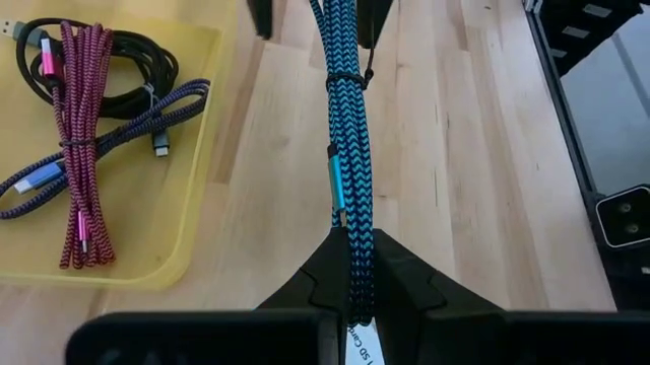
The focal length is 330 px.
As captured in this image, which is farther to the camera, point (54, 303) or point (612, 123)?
point (612, 123)

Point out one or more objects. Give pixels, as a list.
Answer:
- black coiled cable [113,61]
- purple cable [153,113]
- magenta cable [76,122]
- bin [194,152]

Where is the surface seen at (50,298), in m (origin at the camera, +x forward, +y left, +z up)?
(0.205, 0.175, -0.071)

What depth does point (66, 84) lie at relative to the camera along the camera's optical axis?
22.7 cm

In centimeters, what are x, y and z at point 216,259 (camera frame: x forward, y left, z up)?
(24.2, 8.2, -5.4)

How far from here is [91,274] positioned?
21.6 centimetres

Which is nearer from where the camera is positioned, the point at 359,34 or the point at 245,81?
the point at 359,34

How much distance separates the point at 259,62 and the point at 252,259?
0.193 metres

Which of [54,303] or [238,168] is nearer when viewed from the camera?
[54,303]

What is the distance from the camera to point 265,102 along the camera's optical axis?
31.1 cm

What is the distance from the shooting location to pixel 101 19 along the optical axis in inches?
11.27

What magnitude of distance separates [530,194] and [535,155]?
1.86 inches

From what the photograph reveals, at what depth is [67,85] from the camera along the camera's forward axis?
226 mm

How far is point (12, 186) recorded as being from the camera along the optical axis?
226mm

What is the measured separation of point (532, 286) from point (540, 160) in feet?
0.437

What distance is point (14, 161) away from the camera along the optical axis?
237 mm

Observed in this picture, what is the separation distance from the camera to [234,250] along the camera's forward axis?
0.248m

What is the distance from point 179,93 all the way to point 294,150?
0.343 feet
